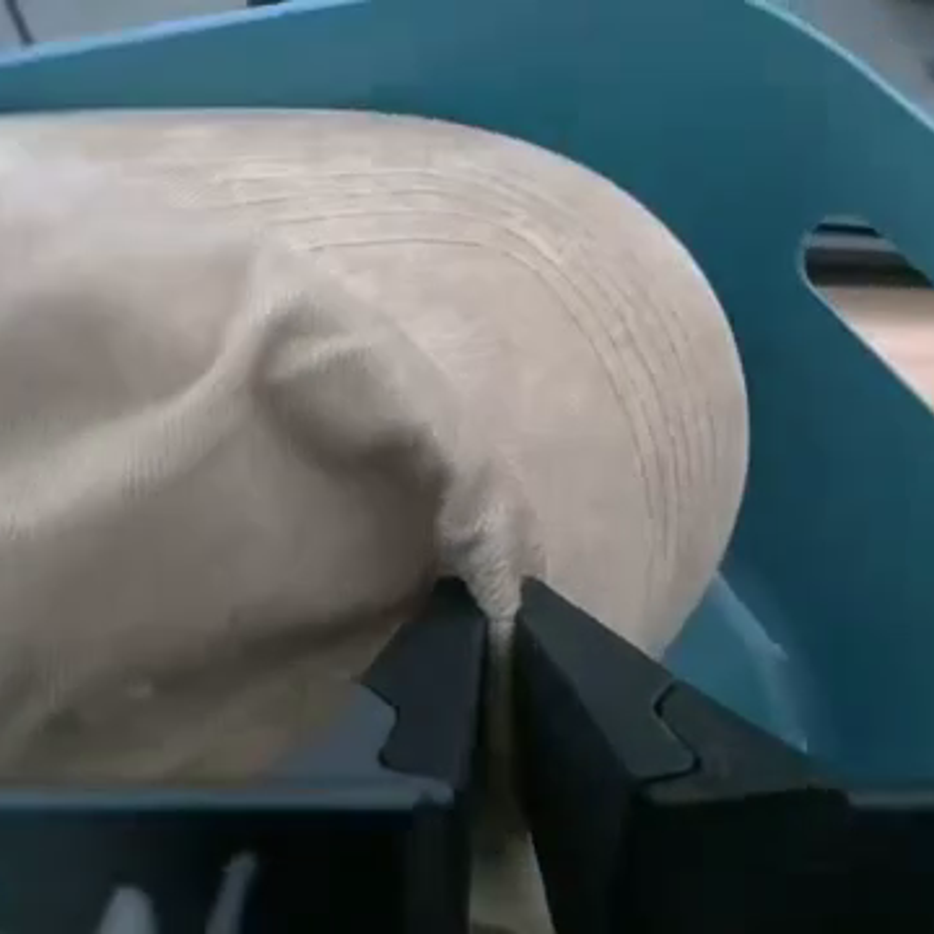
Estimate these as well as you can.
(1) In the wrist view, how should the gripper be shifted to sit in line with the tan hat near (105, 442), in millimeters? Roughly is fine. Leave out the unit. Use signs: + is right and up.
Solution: -49, +24
